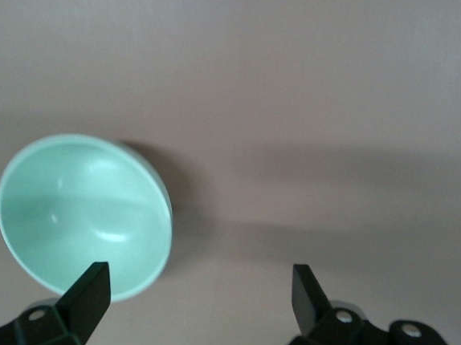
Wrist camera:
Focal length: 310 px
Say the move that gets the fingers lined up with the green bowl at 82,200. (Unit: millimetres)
115 to the left; 8 up
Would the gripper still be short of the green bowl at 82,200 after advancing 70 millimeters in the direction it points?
yes
